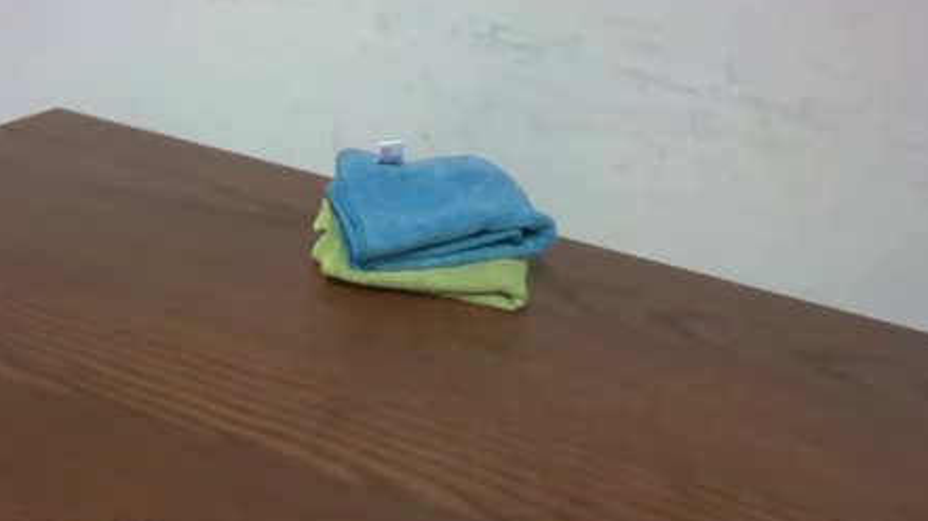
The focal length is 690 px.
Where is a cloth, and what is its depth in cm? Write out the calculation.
Location: (433, 211)
Edge pixels: (333, 208), (552, 220)
Apparent span = √((552 − 333)² + (220 − 208)²) = 219 px
Physical span ≈ 15.8 cm
Distance = focal length × physical span ÷ apparent span = 690 × 15.8 ÷ 219 = 49.8 cm
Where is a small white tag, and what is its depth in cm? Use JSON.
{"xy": [391, 159], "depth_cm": 53.8}
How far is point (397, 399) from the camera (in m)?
0.393
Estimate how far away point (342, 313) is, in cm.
46.1
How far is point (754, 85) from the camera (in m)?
0.568
